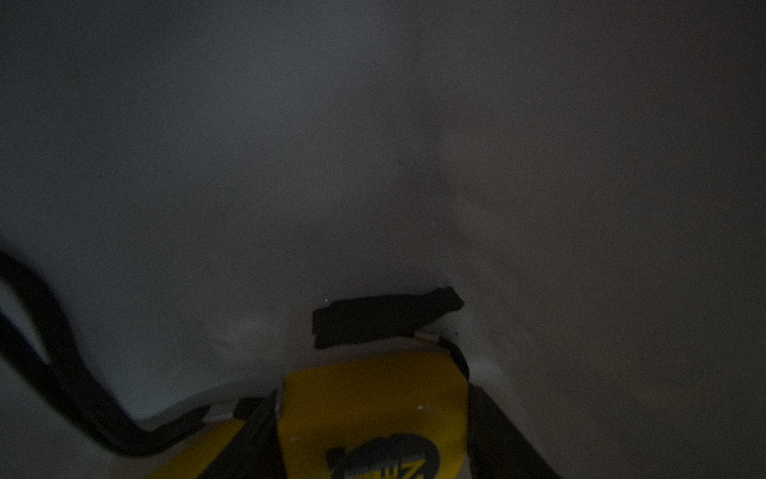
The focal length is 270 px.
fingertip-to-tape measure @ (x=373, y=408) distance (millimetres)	18
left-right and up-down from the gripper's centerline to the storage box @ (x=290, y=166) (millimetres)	22 left and 75 up
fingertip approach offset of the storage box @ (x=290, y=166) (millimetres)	8
